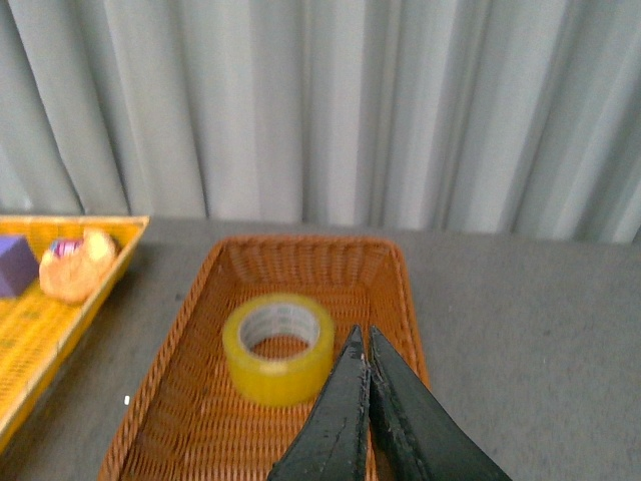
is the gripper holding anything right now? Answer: No, the gripper doesn't appear to be holding anything.
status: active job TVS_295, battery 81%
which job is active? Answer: The active job is TVS_295.
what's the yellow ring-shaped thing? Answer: It looks like a roll of tape.
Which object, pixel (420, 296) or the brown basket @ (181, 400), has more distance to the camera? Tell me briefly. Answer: Pixel (420, 296) is the farther one.
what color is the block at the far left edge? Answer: The block at the far left edge is purple.
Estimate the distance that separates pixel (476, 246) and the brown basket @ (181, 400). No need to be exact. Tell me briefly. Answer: 20 inches
